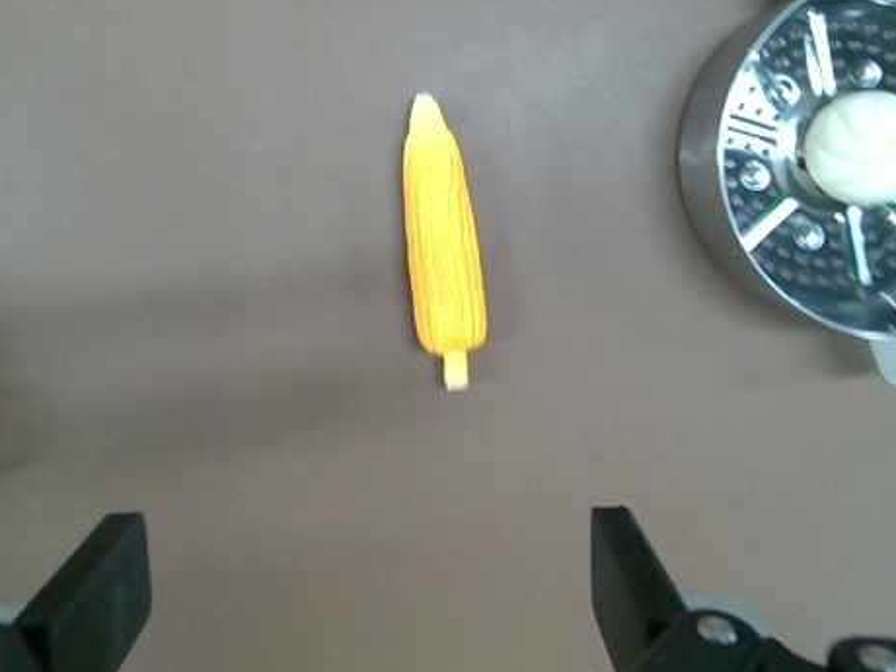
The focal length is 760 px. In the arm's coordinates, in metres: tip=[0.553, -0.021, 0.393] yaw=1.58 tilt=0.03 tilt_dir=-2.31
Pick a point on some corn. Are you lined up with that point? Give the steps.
Corn: at (445, 263)
Going straight down, the gripper lands at: (414, 281)
Offset right in the image ≈ 0.021 m
Offset up in the image ≈ 0.014 m
Image right, in the arm's axes = (cos(yaw), sin(yaw)) = (cos(1.58), sin(1.58)) = (-0.009, 1.000)
Image up, in the arm's axes = (-sin(yaw), cos(yaw)) = (-1.000, -0.009)
Move = offset right × image right + offset up × image up = 0.021 × (-0.009, 1.000) + 0.014 × (-1.000, -0.009) = (-0.014, 0.021) m
Target = tip + move = (0.553, -0.021) + (-0.014, 0.021) = (0.539, 0.000) m
Distance to move = √((-0.014)² + 0.021²) = 0.025 m
Lined up (within 0.02 m)? 0.025 ≥ 0.02, so no
